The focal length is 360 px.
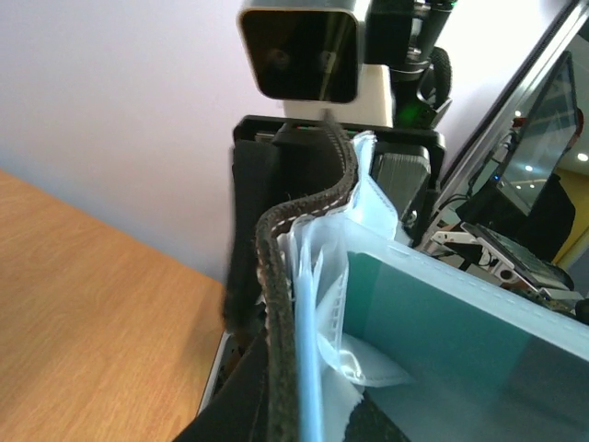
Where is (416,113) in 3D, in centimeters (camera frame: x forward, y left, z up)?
(25.8, -9.0, 7.5)

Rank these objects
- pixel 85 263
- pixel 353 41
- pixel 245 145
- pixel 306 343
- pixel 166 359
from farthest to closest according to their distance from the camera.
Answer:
pixel 85 263 > pixel 166 359 > pixel 245 145 > pixel 353 41 > pixel 306 343

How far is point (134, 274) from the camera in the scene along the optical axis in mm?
680

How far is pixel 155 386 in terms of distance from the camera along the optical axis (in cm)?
49.7

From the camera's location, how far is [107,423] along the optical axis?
1.380 ft

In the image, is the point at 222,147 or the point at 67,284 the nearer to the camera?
the point at 67,284

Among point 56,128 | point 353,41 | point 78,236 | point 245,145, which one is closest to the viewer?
point 353,41

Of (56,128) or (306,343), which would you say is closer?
(306,343)

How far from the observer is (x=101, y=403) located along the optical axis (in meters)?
0.437

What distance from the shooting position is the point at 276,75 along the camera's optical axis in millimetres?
145

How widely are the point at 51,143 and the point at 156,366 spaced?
1.759 feet

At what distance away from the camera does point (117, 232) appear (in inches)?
30.11

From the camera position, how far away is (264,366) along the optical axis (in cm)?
6.7

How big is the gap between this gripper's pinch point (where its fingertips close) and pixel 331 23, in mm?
102

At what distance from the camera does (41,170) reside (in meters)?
0.769

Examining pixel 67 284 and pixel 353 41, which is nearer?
pixel 353 41

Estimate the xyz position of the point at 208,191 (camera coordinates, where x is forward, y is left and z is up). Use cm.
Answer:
(78.2, 18.0, 5.7)

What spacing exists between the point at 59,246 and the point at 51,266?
0.062 m

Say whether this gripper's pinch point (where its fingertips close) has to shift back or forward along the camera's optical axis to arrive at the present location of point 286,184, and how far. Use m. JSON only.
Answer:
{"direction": "forward", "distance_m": 0.070}

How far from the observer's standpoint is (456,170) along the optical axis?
2.455 feet

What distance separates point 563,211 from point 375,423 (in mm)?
2032

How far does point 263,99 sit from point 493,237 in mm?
514

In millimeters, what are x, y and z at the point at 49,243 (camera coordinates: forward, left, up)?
(628, 426, -44)

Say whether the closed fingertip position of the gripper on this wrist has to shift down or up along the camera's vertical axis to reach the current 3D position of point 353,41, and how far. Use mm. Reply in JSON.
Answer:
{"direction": "up", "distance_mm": 95}

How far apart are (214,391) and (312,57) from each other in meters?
0.525

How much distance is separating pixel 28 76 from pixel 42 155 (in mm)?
156

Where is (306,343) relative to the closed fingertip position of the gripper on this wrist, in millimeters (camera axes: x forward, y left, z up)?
(-32, -2, 12)
